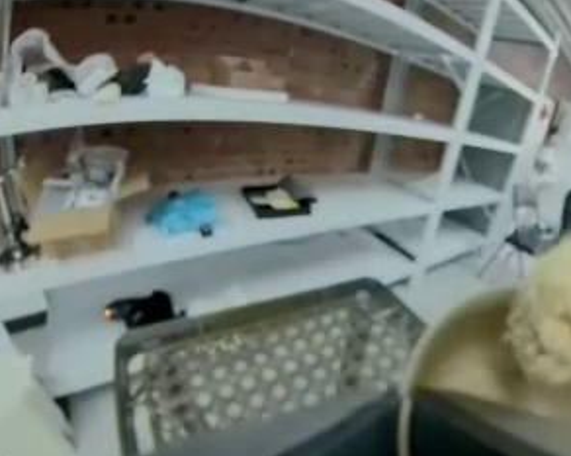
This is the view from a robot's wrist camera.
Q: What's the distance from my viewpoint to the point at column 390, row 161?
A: 74.3 inches
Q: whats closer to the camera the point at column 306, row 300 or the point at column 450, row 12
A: the point at column 306, row 300
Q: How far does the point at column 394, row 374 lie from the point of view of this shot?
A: 19.1 inches
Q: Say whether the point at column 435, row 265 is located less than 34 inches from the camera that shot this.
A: no
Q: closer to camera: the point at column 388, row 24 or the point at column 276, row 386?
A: the point at column 276, row 386
